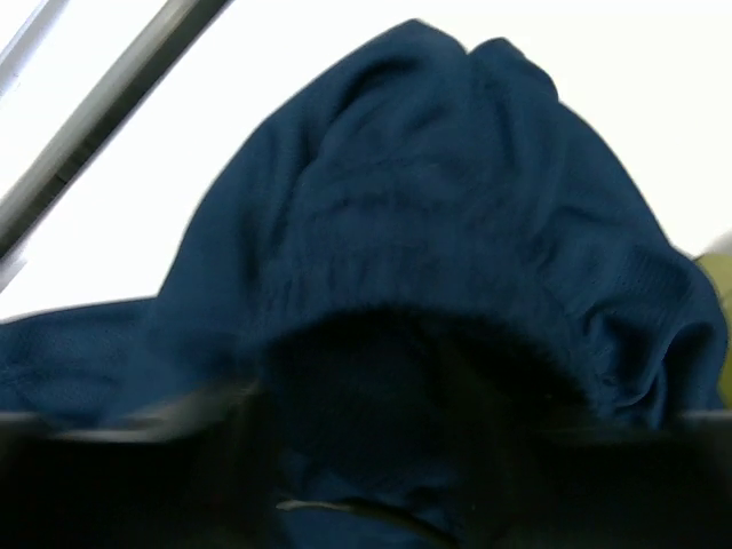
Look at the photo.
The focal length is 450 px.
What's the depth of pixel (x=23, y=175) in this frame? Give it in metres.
0.122

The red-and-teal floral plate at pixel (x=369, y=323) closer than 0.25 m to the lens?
not in frame

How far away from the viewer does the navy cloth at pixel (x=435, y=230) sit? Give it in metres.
0.104

